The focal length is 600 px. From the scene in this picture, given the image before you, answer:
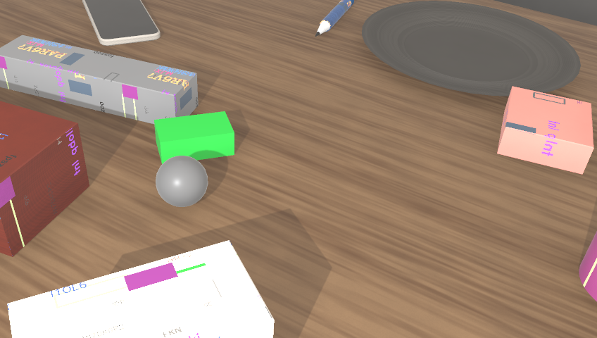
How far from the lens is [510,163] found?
21.66 inches

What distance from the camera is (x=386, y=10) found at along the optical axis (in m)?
0.780

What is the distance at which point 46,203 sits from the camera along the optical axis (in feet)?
1.442

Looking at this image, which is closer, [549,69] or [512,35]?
[549,69]

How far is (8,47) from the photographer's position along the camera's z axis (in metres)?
0.588

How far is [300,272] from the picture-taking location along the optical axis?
0.426 meters

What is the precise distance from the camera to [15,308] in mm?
298

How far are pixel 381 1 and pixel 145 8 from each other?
0.323m

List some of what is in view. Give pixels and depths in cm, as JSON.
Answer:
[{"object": "ball", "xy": [181, 181], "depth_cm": 44.8}]

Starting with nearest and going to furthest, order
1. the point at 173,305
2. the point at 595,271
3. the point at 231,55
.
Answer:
the point at 173,305, the point at 595,271, the point at 231,55

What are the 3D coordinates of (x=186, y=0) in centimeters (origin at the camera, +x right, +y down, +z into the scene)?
(-14.9, -22.5, 80.6)

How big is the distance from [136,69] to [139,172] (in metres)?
0.118

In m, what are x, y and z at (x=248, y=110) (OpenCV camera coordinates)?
(-0.049, -0.057, 0.593)

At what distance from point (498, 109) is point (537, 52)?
0.488 feet

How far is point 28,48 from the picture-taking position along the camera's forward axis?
58.9 cm

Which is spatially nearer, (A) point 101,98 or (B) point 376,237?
(B) point 376,237

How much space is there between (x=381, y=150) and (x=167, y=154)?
0.632 feet

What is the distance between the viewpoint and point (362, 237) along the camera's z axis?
0.458 metres
